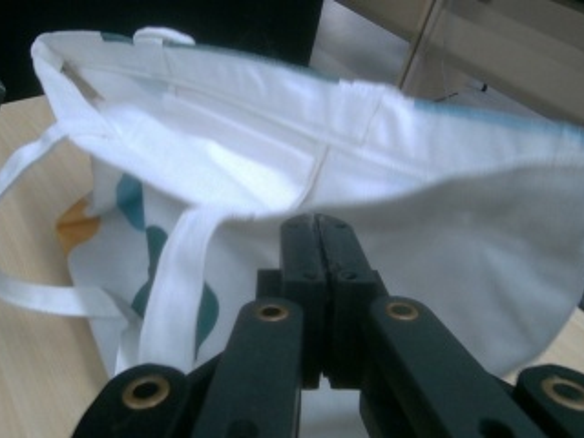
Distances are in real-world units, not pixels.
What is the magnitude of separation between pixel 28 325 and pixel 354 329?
34.9 cm

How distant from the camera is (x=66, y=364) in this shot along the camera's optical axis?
1.021 feet

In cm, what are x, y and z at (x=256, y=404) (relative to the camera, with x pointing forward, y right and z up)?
(5.0, -0.5, -2.4)

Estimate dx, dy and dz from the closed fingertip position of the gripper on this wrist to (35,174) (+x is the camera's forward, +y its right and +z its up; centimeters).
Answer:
(32.5, -29.6, 5.7)

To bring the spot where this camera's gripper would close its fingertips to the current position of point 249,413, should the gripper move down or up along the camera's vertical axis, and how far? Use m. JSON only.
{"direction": "down", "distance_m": 0.018}

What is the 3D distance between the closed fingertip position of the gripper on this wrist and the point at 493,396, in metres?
0.07

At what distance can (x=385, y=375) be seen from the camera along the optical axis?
0.06 m

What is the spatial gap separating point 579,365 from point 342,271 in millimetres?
435

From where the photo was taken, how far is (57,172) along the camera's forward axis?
17.51 inches

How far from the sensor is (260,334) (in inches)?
2.54

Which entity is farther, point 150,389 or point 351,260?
point 351,260

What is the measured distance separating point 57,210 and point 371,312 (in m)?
0.43

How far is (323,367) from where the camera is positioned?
0.270 ft

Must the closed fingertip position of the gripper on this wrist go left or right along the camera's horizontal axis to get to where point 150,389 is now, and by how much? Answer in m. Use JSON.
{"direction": "left", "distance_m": 0.025}

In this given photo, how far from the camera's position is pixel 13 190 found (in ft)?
1.36

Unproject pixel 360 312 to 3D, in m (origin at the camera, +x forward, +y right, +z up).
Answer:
(0.078, 0.013, -0.018)

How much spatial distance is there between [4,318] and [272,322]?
36.0 cm

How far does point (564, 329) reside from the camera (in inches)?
16.66

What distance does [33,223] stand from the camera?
15.49 inches

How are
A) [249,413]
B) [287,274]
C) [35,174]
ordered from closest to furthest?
[249,413] → [287,274] → [35,174]

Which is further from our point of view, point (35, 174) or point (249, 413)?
point (35, 174)

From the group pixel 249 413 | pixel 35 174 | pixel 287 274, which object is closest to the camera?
pixel 249 413

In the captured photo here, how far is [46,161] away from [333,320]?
0.49 m

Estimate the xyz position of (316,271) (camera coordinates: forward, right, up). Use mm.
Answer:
(82, 5, -11)

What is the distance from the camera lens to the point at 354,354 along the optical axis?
7.9 centimetres

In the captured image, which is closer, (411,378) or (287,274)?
(411,378)
